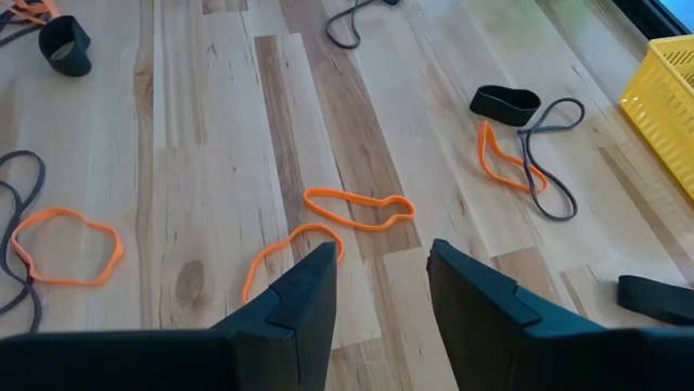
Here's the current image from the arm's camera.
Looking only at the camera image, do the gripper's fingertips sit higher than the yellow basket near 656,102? Nope
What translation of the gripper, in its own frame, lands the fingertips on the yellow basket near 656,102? 23.6 centimetres to the right, 2.6 centimetres up, 19.9 centimetres forward
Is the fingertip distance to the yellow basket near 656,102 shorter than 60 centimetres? Yep
